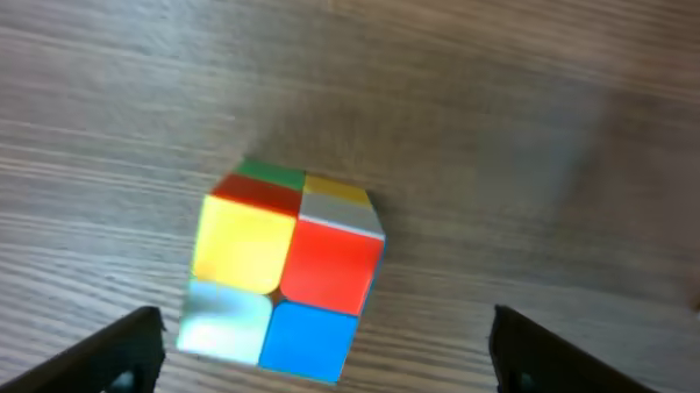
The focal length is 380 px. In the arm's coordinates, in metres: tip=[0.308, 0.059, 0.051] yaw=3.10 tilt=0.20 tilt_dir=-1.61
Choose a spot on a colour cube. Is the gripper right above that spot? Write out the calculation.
Colour cube: pixel (287, 266)
Going straight down, the gripper lands at: (325, 307)
Error right in the image ~ -0.010 m
Error up in the image ~ 0.012 m
Image right, in the arm's axes = (cos(yaw), sin(yaw)) = (cos(3.10), sin(3.10)) = (-0.999, 0.042)
Image up, in the arm's axes = (-sin(yaw), cos(yaw)) = (-0.042, -0.999)
Move = error right * image right + error up * image up = -0.010 * (-0.999, 0.042) + 0.012 * (-0.042, -0.999) = (0.009, -0.012) m
Target = tip + move = (0.308, 0.059) + (0.009, -0.012) = (0.317, 0.047) m
Distance to move = sqrt(0.009**2 + (-0.012)**2) = 0.015 m
Lined up (within 0.02 m)? 0.015 < 0.02, so yes
